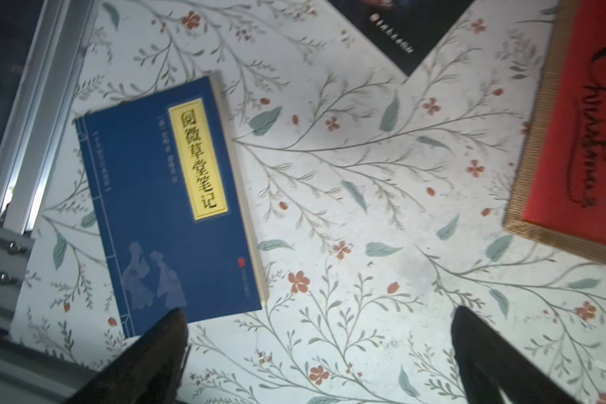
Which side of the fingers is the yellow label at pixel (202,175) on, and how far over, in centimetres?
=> Left by 9.6 cm
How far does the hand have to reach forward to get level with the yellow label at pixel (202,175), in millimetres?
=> Approximately 136 mm
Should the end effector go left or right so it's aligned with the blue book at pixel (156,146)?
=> Left
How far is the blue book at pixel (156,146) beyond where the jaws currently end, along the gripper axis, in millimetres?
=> Approximately 149 mm
